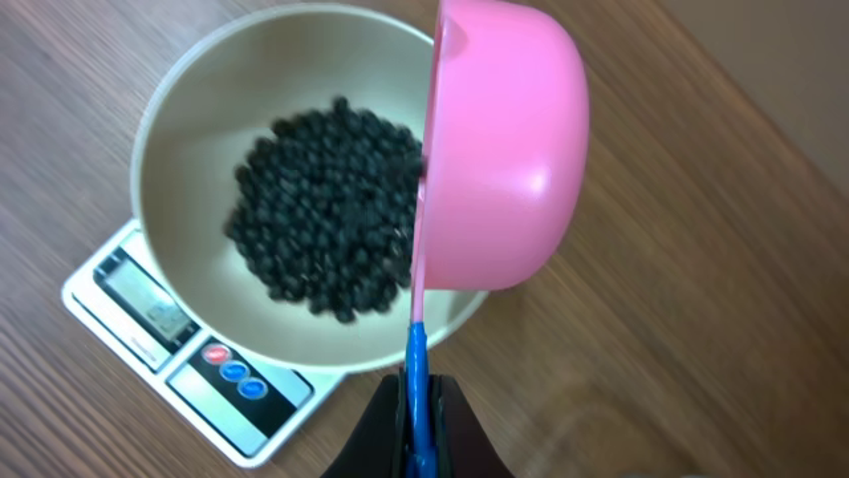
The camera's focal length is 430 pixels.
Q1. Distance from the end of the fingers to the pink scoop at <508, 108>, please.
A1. 6.6cm

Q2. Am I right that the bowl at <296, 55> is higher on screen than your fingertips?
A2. yes

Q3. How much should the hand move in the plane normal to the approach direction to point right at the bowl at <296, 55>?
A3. left by 6.4cm / up by 6.5cm

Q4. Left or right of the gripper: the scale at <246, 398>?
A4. left

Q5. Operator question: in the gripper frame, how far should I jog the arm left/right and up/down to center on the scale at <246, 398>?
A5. left by 10.2cm / down by 11.6cm

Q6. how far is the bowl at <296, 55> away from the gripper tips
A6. 18.8cm

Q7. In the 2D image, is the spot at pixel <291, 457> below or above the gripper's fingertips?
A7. below

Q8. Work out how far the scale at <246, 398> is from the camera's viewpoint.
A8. 24.8cm

